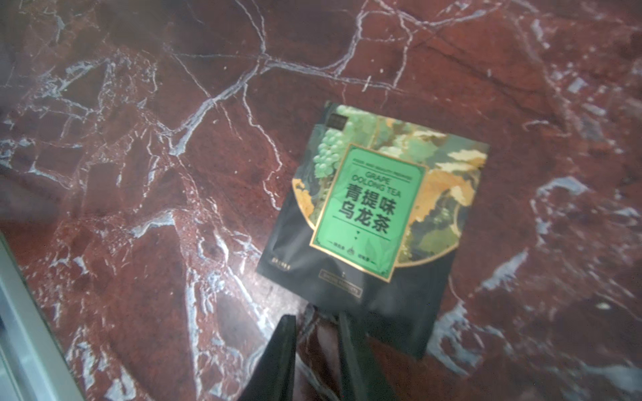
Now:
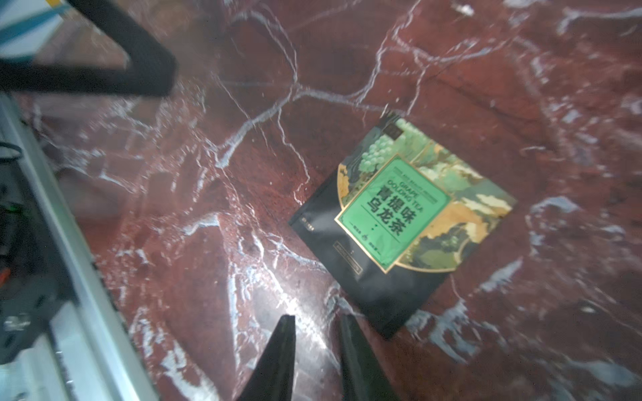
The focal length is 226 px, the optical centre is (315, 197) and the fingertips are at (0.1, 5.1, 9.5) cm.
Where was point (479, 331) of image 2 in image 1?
[482, 337]
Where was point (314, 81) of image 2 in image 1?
[285, 51]
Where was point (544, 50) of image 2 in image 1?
[545, 12]
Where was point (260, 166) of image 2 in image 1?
[223, 152]
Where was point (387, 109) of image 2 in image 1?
[370, 81]
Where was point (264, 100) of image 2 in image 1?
[227, 74]
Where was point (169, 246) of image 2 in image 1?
[114, 252]
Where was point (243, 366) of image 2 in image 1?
[205, 393]
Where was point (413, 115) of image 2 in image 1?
[400, 88]
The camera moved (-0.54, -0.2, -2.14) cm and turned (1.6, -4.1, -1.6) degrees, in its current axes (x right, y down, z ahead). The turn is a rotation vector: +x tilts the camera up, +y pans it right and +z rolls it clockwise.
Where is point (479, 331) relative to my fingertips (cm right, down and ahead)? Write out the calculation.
Match in image 1: (482, 337)
Lens distortion: small
With the camera's turn undone = (482, 337) rotated by (-1.6, 4.1, 1.6) degrees = (508, 360)
Disparity in x = 508 - 479 = 29 px
Pixels from centre = 508 - 315 = 193 px
Depth = (focal length * move right - pixels from centre * move ahead) / disparity = (226 * (-0.54) - 193 * (-2.14)) / 29 = (-122.04 - (-413.02)) / 29 = 290.98 / 29 = 10.0 cm
Right of the camera ~ 7.3 cm
Down from the camera ~ 5.5 cm
From the fingertips = (right, down, depth) - fingertips = (7.3, 5.5, 10.0) - (0.1, 5.1, 9.5) = (7.2, 0.4, 0.5) cm
Would the fingertips close on that exact spot? no
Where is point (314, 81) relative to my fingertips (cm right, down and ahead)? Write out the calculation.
Match in image 1: (285, 51)
Lens distortion: small
With the camera's turn undone = (285, 51) rotated by (-1.6, 4.1, 1.6) degrees = (306, 60)
Disparity in y = 60 - 81 = -21 px
Pixels from centre = 60 - 197 = -137 px
Depth = (focal length * move down - pixels from centre * move ahead) / disparity = (226 * (-0.2) - (-137) * (-2.14)) / (-21) = (-45.2 - 293.18) / (-21) = -338.38 / (-21) = 16.1 cm
Right of the camera ~ 0.0 cm
Down from the camera ~ -7.7 cm
From the fingertips = (right, down, depth) - fingertips = (0.0, -7.7, 16.1) - (0.1, 5.1, 9.5) = (-0.1, -12.8, 6.6) cm
Would the fingertips close on that exact spot? no
